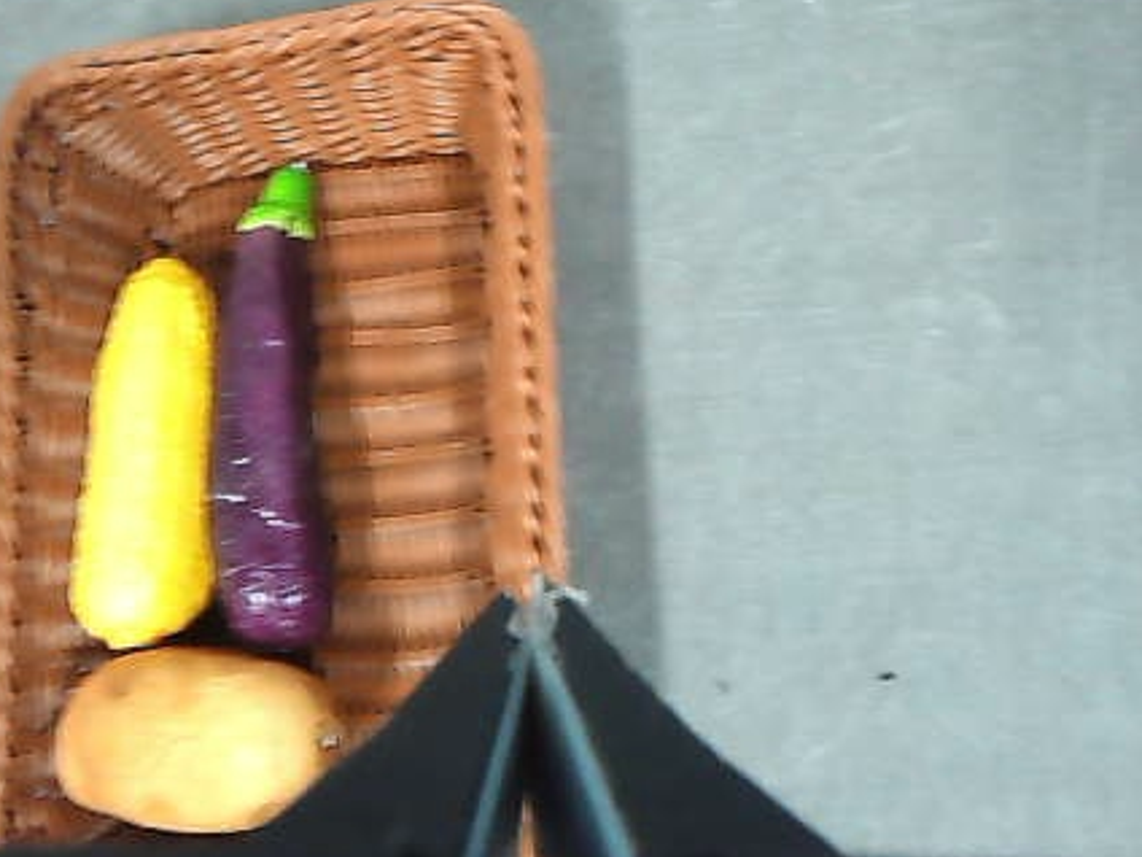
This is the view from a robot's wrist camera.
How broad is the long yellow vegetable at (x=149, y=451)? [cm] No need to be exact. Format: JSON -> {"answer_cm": 4}
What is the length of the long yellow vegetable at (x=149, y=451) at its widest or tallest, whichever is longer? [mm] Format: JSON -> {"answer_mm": 125}
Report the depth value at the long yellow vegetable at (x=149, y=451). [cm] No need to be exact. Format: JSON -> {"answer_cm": 40}
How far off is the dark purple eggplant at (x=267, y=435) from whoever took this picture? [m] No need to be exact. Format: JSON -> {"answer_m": 0.39}
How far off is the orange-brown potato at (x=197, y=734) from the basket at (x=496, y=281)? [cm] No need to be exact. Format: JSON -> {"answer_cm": 17}
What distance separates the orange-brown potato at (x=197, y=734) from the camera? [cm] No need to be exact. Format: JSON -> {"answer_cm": 36}
